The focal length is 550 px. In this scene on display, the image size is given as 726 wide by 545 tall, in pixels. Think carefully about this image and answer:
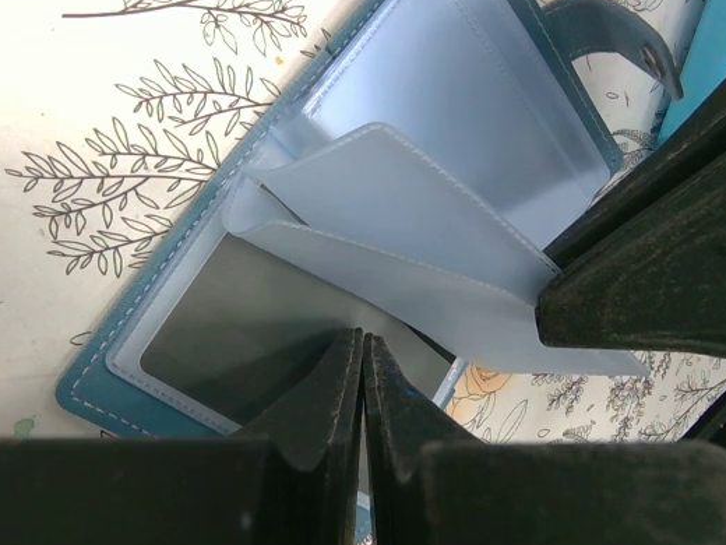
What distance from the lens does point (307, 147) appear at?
12.9 centimetres

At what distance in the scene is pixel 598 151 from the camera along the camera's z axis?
0.583 feet

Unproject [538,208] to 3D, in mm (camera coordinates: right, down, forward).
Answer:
(54, -20, 169)

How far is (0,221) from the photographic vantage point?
109mm

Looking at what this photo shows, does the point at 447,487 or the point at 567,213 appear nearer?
the point at 447,487

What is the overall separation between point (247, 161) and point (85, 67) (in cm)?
3.8

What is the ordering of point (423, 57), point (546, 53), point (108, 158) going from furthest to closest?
point (546, 53) > point (423, 57) > point (108, 158)

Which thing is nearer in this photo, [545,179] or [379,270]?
[379,270]

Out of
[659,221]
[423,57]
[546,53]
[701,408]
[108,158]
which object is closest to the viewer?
[659,221]

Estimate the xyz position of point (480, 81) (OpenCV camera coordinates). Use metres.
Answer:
(0.032, -0.052, 0.149)

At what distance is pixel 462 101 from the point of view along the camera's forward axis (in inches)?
5.79

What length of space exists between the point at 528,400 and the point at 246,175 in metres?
0.14

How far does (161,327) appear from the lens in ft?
0.42

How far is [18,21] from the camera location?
10.5 centimetres

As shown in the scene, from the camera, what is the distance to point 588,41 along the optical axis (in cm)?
16.5

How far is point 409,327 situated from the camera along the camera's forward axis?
0.16 metres

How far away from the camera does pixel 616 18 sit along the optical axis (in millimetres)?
154

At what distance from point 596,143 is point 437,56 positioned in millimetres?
68

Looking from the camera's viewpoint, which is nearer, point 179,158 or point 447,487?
point 447,487

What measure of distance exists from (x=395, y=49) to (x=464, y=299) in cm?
6.3

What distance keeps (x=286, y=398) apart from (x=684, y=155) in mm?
88

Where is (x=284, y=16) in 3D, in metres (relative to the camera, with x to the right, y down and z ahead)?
(-0.019, -0.062, 0.132)

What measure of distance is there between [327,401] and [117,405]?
0.194 feet
